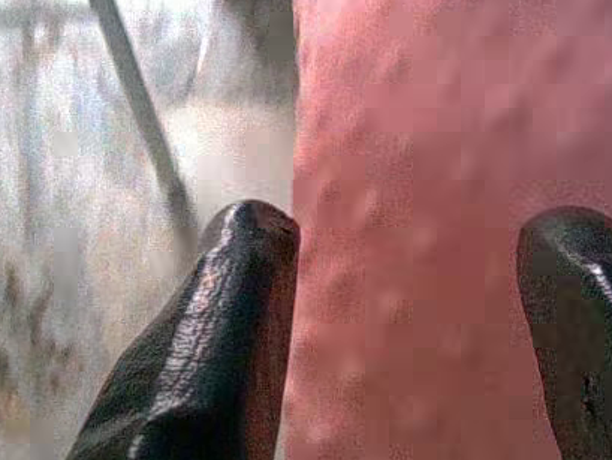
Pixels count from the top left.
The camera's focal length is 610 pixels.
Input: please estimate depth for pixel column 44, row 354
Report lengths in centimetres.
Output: about 59.5 centimetres
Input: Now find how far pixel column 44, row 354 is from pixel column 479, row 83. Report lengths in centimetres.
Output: about 55.5 centimetres
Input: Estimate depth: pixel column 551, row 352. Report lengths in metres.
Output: about 0.086 metres
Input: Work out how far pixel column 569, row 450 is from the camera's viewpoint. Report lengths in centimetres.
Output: about 7.9 centimetres
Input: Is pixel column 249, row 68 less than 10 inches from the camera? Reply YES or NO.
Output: NO
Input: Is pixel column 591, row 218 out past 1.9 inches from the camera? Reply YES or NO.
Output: YES
